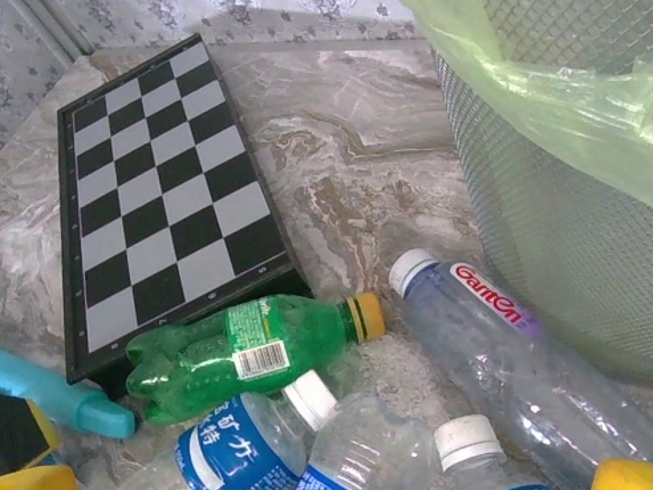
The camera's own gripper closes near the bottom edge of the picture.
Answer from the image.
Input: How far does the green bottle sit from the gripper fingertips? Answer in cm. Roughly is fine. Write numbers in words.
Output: twenty-two centimetres
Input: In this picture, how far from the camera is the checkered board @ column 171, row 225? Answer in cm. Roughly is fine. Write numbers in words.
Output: forty-one centimetres
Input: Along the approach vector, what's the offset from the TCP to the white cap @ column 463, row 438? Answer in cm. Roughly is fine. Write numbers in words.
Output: thirteen centimetres
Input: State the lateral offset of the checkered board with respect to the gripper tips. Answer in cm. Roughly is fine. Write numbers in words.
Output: thirteen centimetres to the left
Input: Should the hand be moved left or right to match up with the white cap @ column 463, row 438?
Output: right
